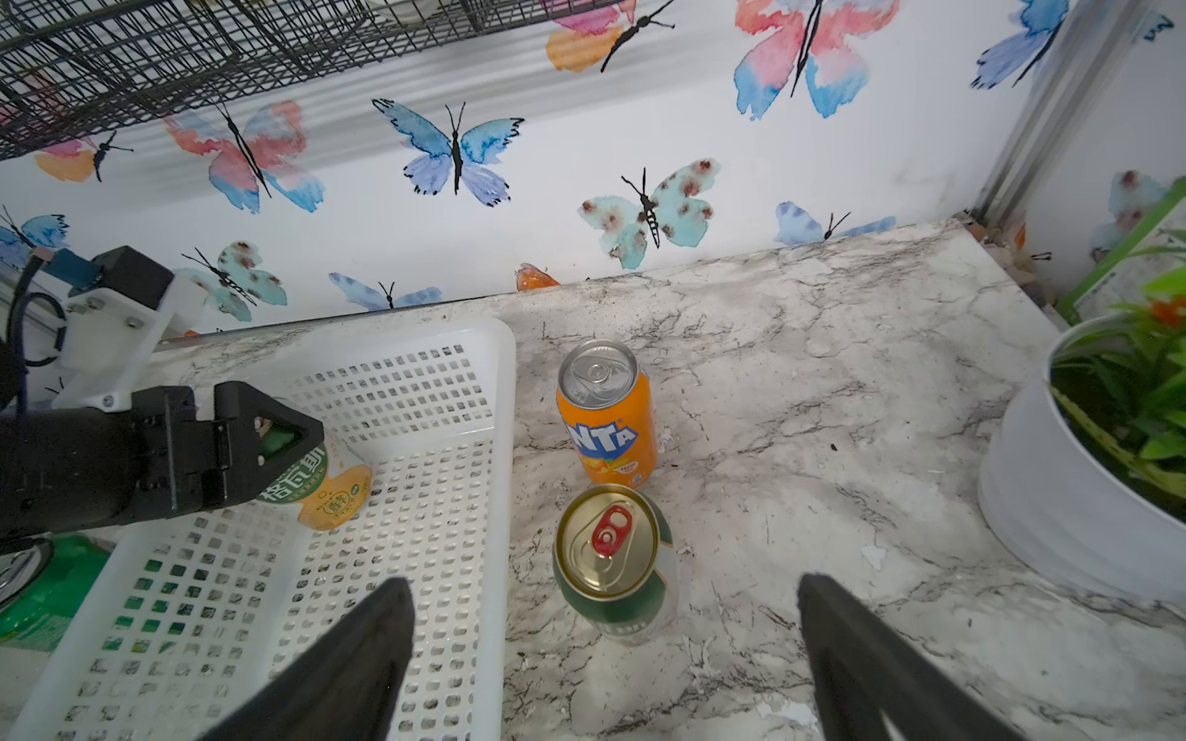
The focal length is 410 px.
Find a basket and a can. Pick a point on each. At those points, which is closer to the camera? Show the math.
Basket: pixel (220, 590), depth ≈ 30.0 cm
Can: pixel (615, 559), depth ≈ 20.5 cm
Depths: 20.5 < 30.0
Closer to the camera: can
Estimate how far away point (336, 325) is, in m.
0.54
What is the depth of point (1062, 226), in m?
0.41
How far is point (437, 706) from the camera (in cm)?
27.3
